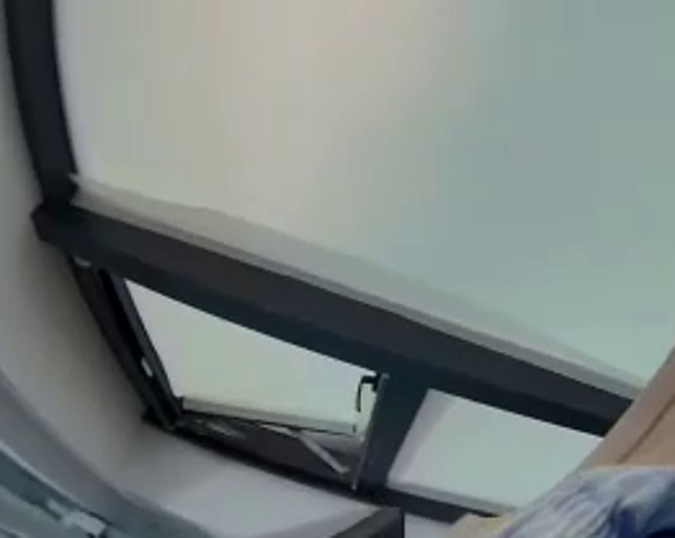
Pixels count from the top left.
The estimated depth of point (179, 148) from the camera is 73.0 centimetres.
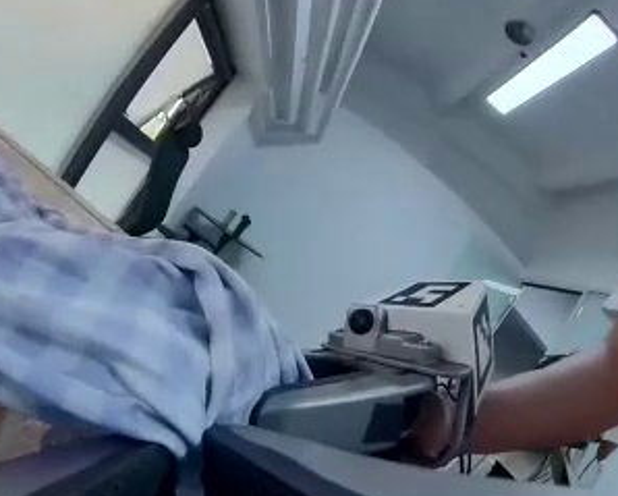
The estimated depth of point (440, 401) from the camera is 17.1 centimetres.
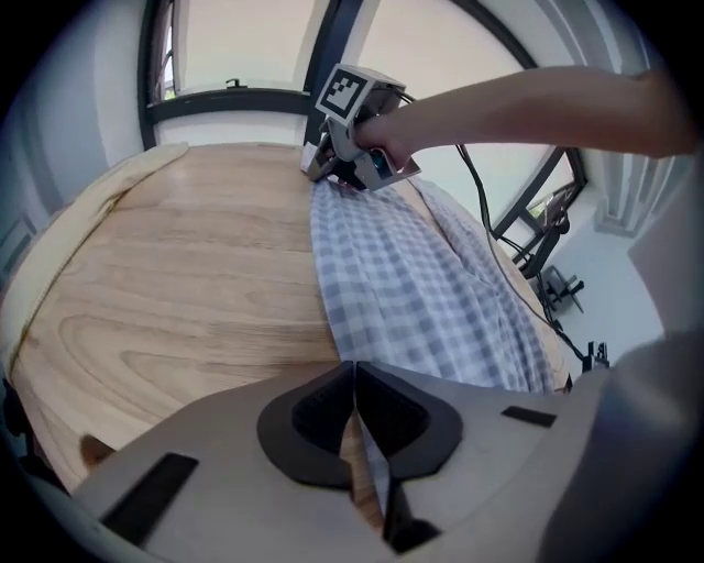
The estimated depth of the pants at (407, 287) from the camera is 16.9 centimetres.
